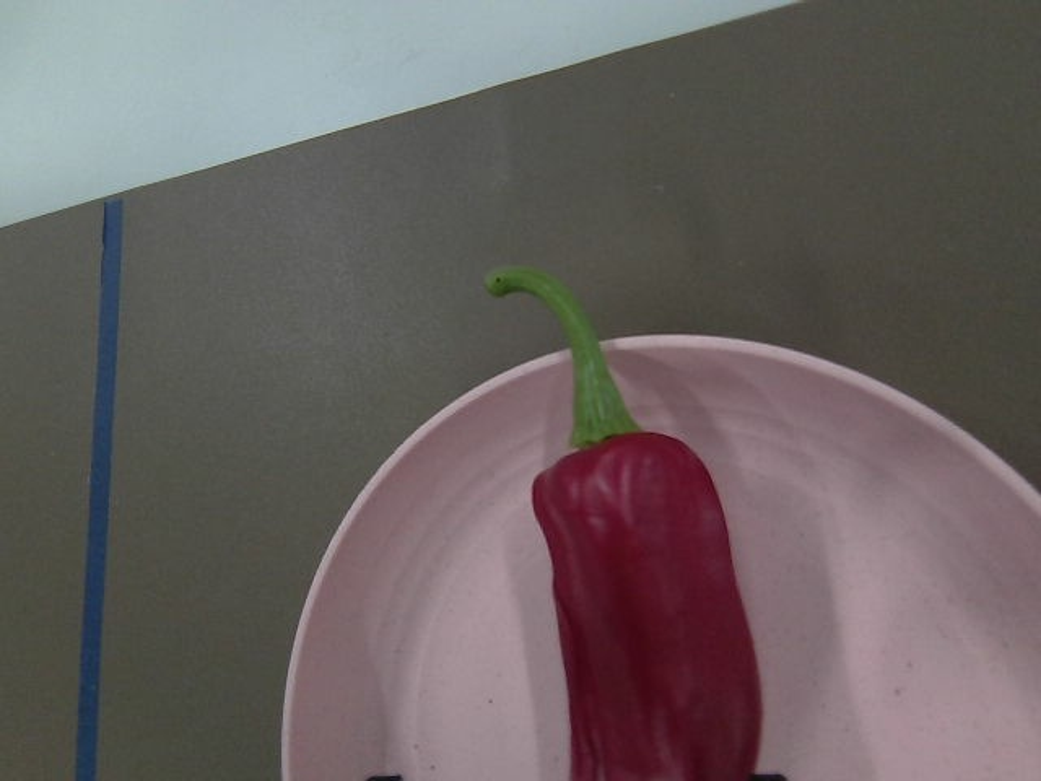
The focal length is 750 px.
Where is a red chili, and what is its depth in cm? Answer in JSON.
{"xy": [656, 638], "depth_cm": 15.9}
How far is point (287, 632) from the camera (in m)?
0.246
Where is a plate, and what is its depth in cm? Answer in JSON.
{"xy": [887, 536], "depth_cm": 17.3}
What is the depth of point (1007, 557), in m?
0.155
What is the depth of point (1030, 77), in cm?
18.4
